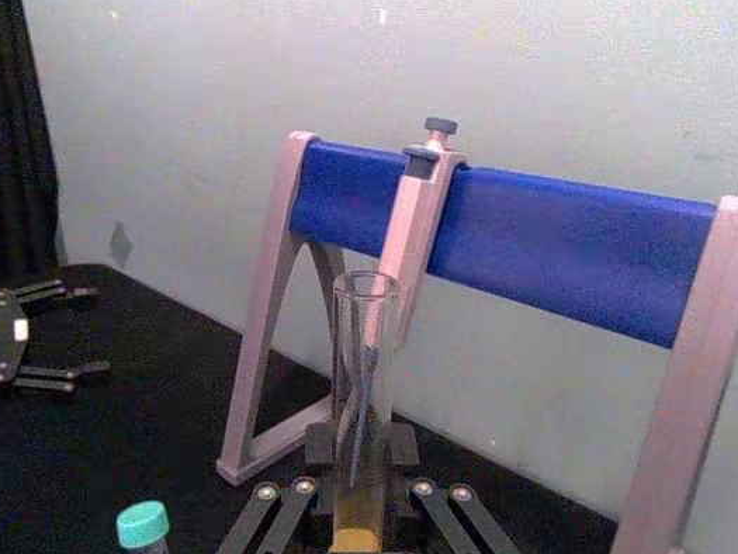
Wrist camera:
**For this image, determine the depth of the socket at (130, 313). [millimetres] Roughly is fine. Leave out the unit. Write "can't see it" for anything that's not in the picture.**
can't see it

**Find the distance between the surface at (463, 402) and the camera. [millimetres] Roughly is fine. Leave out the unit.**
504

**When you look at this picture and think about how far things are from the camera, which would you say is nearer, the surface at (117, 394) or the tube at (363, 377)? Write "can't see it" for anything that's not in the picture.**
tube at (363, 377)

**At what distance from the camera does the surface at (228, 310) appear? [millimetres] Roughly is fine. Leave out the unit.**
698

